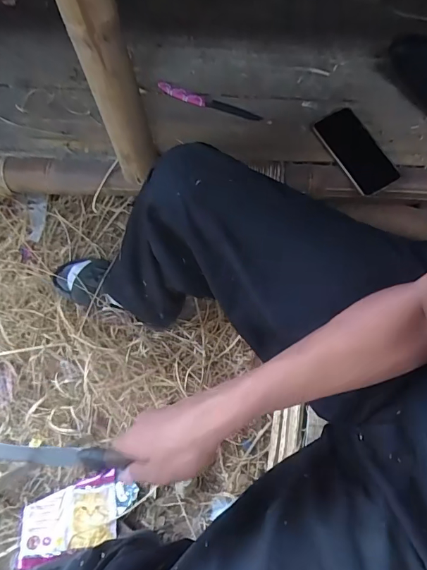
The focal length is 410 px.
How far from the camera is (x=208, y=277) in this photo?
1.605 feet

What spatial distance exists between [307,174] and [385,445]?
1.549ft

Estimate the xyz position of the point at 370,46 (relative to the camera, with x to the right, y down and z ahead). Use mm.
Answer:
(291, -437, 740)

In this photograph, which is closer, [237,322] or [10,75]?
[237,322]

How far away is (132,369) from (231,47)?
635 mm

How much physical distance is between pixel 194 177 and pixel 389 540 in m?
0.392

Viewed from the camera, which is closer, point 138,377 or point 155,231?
point 155,231

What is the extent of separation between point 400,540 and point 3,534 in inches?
28.79

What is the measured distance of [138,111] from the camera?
57.2cm

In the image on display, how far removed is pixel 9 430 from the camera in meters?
0.816

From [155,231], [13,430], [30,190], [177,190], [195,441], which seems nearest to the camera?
[195,441]

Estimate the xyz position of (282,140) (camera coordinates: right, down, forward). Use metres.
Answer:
(0.122, -0.252, 0.712)

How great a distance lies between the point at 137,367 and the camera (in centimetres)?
81.2

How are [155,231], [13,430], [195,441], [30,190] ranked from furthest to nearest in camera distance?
1. [13,430]
2. [30,190]
3. [155,231]
4. [195,441]

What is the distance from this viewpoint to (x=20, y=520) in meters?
0.764

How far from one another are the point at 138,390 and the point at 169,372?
6.8 centimetres

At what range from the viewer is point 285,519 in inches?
14.30

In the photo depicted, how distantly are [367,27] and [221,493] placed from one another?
92.4cm

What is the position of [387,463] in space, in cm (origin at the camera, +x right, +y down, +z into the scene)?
(16.4, 16.8, 36.6)

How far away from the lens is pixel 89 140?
0.724 meters

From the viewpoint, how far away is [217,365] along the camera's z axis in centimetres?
84.5

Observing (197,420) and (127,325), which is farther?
(127,325)

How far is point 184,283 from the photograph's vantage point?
1.761 ft
